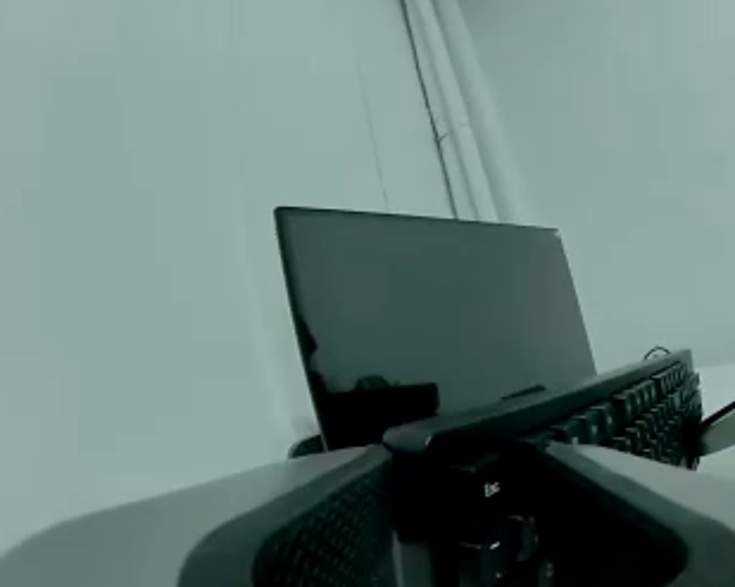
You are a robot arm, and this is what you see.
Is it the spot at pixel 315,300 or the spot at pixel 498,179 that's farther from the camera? The spot at pixel 498,179
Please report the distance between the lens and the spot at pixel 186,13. 50.4 cm
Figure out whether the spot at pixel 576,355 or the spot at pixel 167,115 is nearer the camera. The spot at pixel 167,115
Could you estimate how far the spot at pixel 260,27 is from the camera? 60.8 cm
